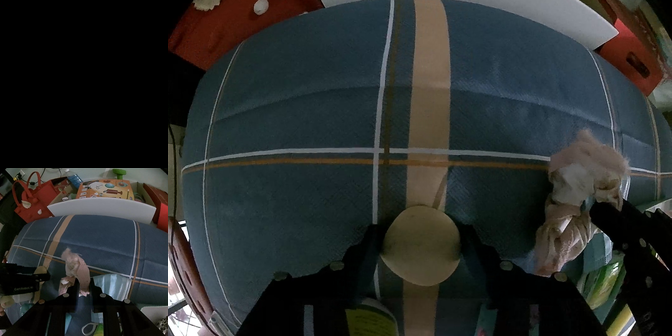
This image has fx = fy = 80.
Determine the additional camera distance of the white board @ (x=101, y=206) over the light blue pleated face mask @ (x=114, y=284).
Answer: Approximately 4.1 in
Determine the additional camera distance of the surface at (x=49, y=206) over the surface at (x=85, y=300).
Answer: Approximately 5.7 in
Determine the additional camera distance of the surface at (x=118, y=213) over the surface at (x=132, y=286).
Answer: Approximately 3.8 in
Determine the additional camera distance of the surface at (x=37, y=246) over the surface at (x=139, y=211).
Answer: Approximately 2.5 in
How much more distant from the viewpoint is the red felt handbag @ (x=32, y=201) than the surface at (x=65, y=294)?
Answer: Approximately 7.4 in
